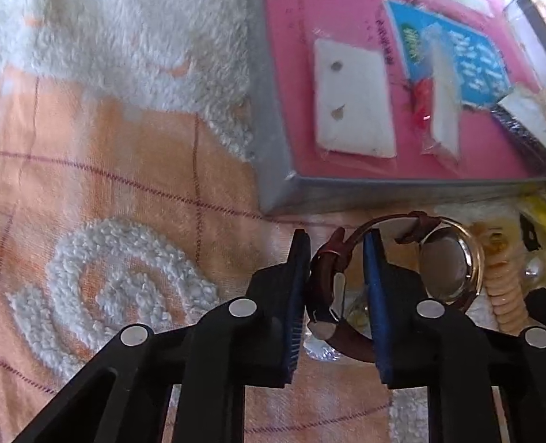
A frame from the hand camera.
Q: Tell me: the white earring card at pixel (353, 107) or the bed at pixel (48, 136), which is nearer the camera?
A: The bed is the nearer one.
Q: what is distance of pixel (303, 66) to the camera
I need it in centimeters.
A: 16.2 cm.
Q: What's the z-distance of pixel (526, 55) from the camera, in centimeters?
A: Roughly 26.2 cm.
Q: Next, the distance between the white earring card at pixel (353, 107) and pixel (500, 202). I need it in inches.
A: Straight line: 4.4 in.
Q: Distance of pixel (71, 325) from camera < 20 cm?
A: yes
